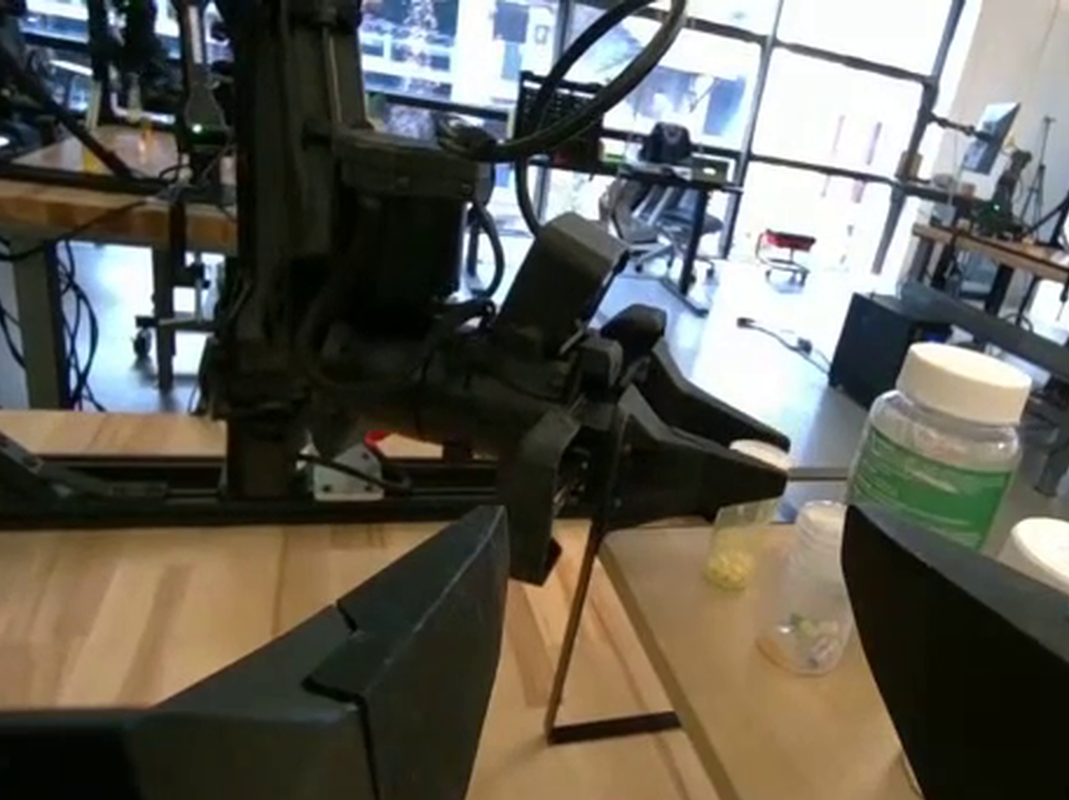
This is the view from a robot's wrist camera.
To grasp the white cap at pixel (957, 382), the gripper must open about 2.0 inches.
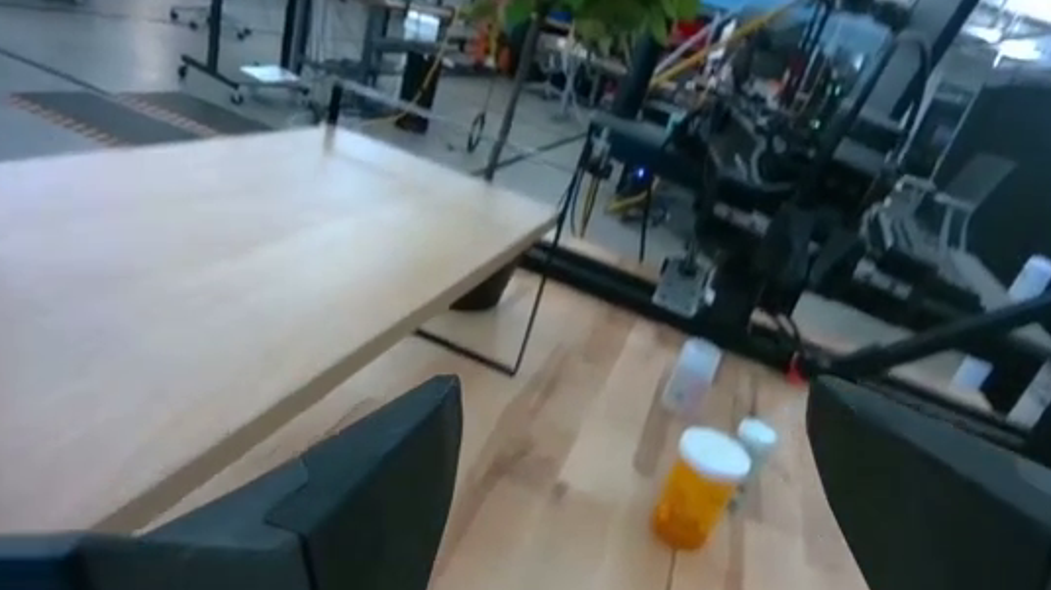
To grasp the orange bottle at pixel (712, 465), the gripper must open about 1.5 inches.
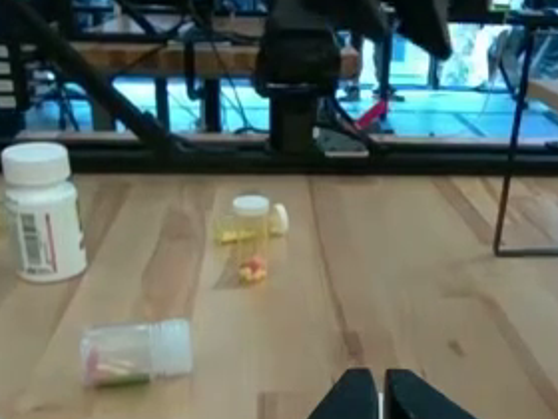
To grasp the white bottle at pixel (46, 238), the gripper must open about 1.8 inches.
